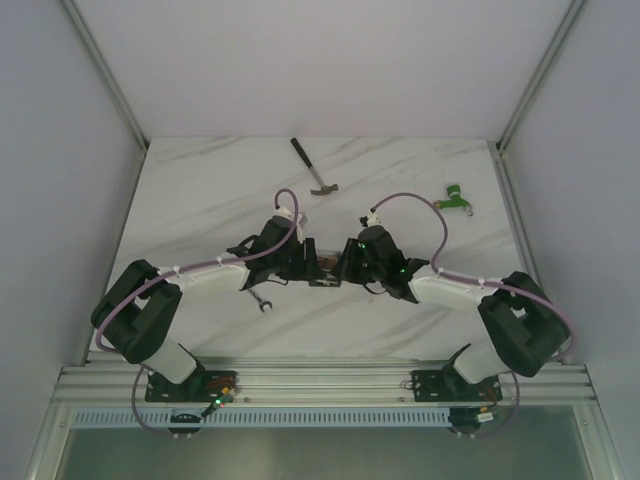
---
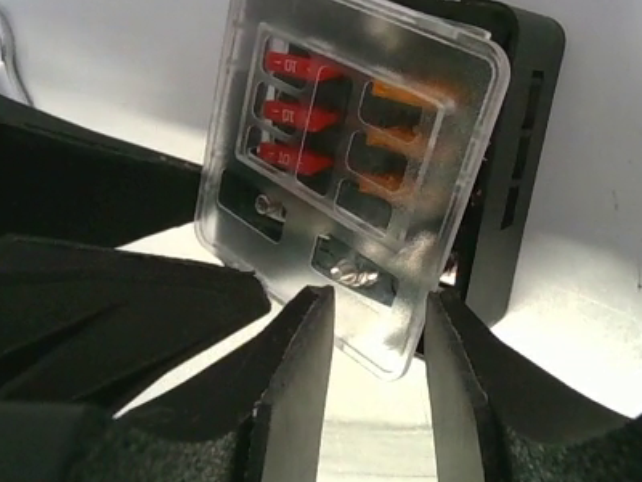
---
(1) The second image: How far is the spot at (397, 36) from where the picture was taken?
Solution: It's about 14 cm away.
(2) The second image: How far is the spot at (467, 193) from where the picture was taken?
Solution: Depth: 14 cm.
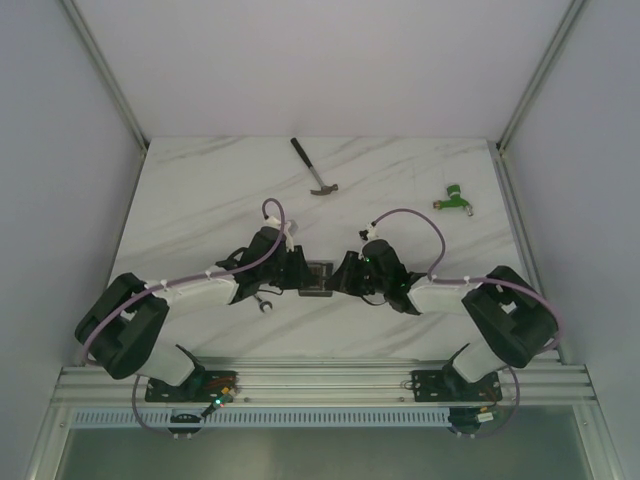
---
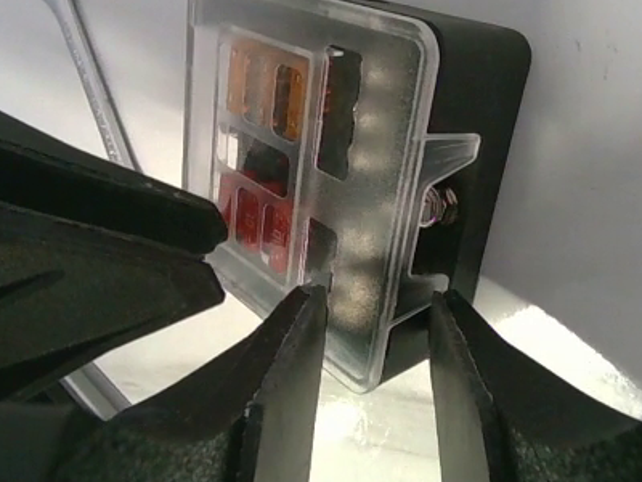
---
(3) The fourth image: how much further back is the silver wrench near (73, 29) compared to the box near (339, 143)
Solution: About 17 cm further away.
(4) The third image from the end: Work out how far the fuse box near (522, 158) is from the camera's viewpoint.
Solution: Around 15 cm.
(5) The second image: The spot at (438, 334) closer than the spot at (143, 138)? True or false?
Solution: true
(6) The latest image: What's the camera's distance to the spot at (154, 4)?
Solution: Roughly 26 cm from the viewpoint.
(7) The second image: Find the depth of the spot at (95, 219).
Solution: It's about 20 cm away.
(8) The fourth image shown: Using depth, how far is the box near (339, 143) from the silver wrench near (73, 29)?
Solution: The distance is about 22 cm.
